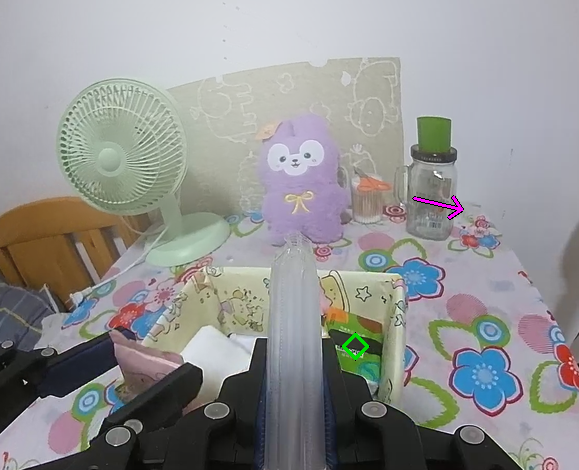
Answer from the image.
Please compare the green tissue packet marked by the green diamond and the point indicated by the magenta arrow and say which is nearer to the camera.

green tissue packet marked by the green diamond

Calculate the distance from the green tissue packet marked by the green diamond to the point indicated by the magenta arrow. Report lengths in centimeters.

43.1

